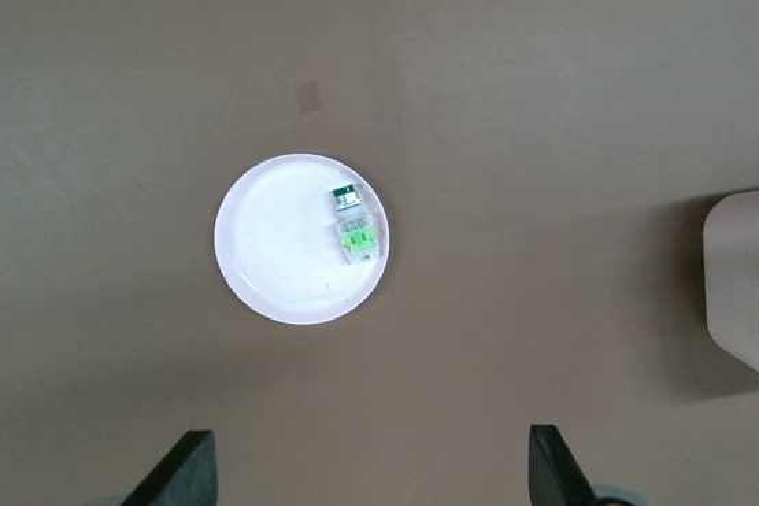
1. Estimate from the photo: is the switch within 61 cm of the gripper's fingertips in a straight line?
yes
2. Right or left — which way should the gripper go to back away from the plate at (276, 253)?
right
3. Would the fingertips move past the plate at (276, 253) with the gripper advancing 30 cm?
no
